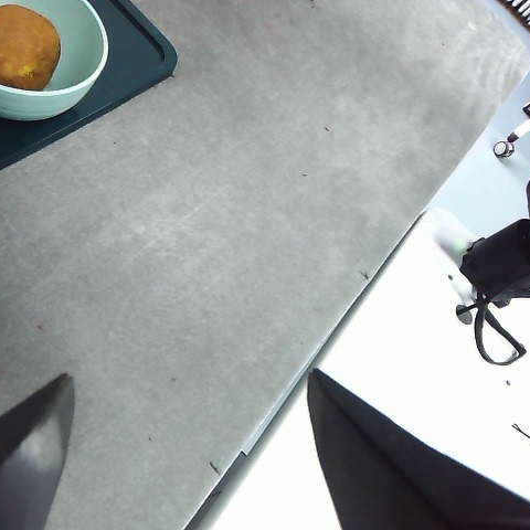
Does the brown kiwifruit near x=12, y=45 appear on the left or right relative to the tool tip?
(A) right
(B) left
(B) left
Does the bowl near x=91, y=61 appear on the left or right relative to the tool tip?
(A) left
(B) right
(A) left
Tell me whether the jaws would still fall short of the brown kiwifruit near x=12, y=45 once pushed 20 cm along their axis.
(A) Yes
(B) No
(A) Yes
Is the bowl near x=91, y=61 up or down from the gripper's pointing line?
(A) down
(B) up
(B) up
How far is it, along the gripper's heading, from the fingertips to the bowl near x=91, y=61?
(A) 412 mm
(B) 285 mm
(B) 285 mm
